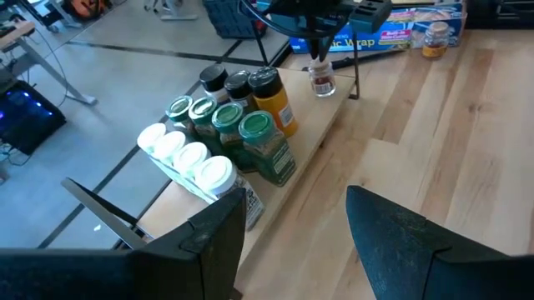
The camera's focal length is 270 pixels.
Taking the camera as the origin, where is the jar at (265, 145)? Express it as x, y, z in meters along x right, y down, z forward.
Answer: (-0.004, -0.008, 0.326)
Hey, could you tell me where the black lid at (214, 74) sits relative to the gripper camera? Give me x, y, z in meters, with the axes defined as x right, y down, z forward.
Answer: (-0.084, -0.119, 0.415)
